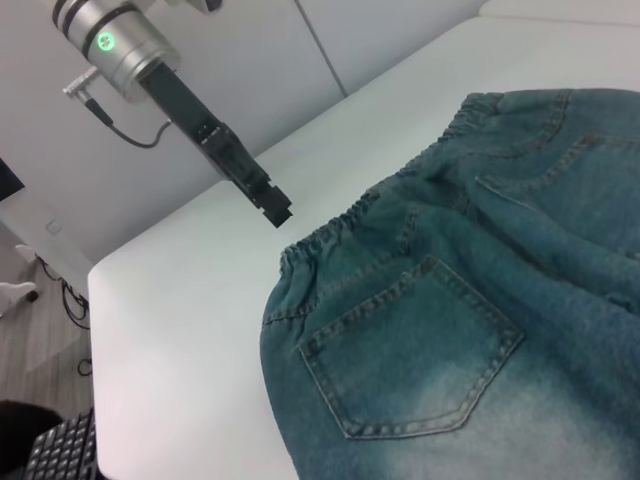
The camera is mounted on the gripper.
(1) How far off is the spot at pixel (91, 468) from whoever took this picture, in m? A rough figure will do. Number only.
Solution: 0.52
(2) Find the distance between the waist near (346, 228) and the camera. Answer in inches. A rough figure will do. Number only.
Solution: 23
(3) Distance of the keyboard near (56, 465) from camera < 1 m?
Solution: Yes
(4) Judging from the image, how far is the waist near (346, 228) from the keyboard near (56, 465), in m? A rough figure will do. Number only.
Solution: 0.30
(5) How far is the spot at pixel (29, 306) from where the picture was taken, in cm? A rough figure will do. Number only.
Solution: 327
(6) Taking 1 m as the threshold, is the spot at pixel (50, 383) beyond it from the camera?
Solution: Yes
